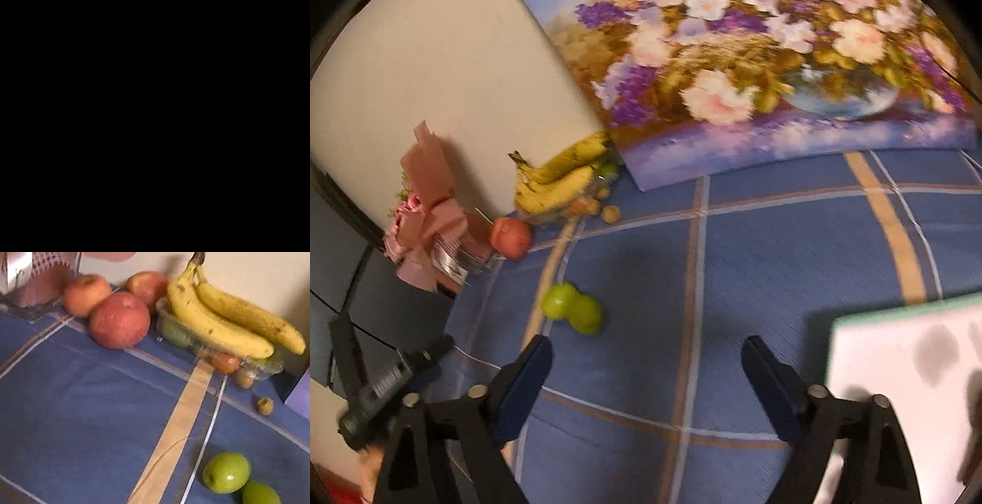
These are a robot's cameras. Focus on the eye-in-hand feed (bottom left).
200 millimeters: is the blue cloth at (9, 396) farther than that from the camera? yep
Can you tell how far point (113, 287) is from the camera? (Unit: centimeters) 45.2 centimeters
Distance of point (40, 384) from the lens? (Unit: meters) 0.273 meters
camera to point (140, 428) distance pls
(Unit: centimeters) 26.7 centimeters
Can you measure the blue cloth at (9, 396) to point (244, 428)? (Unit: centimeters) 27.6 centimeters
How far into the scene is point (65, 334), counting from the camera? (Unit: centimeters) 34.4 centimeters
